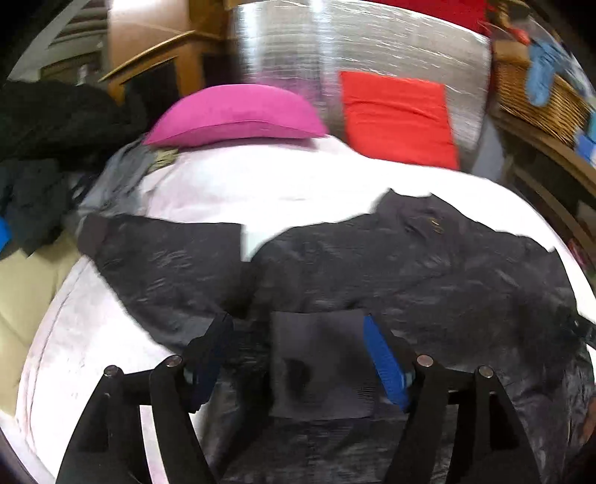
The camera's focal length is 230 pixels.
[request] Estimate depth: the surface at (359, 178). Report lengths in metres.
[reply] 0.446 metres
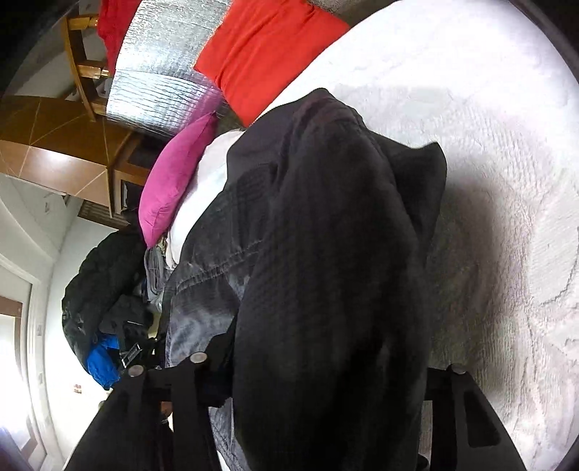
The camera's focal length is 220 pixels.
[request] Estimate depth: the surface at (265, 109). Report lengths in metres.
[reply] 0.416 metres
